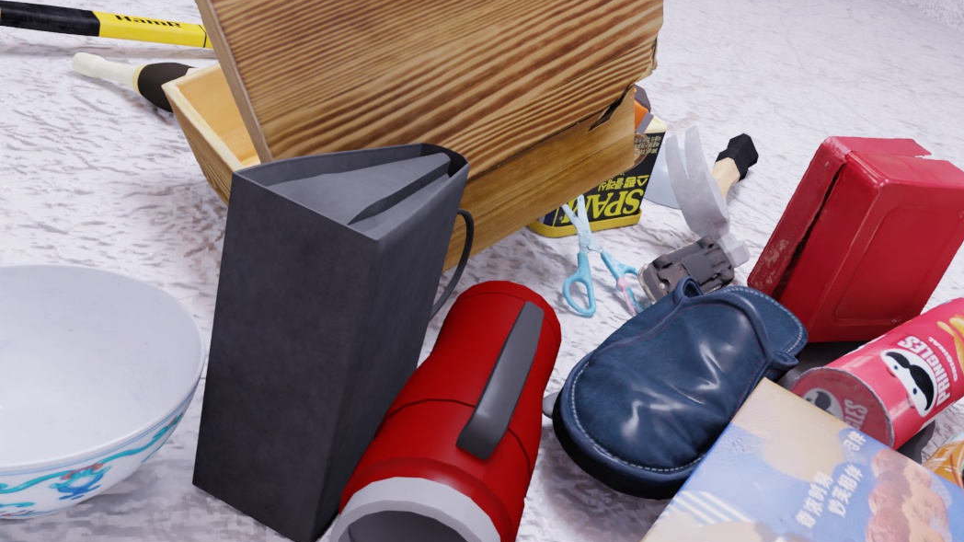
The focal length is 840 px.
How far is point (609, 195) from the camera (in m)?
0.760
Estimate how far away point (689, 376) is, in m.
0.611
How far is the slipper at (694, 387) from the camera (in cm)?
55.6
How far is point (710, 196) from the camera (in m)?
0.887
